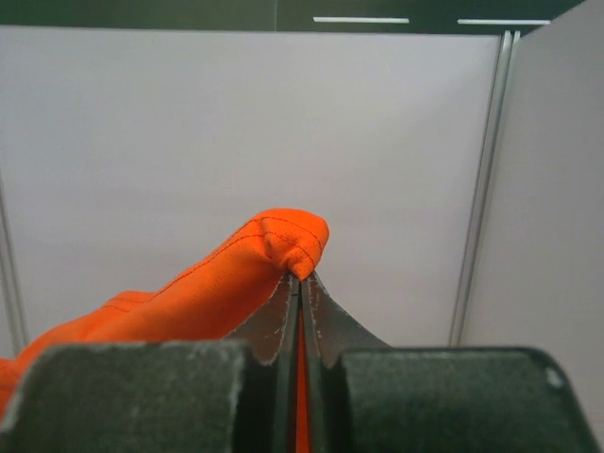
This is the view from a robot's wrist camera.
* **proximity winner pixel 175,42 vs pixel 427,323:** pixel 175,42
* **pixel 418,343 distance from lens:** 36.9 inches
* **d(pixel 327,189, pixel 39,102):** 27.0 inches
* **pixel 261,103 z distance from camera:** 32.1 inches
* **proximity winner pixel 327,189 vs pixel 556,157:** pixel 556,157
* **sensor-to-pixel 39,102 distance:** 33.5 inches
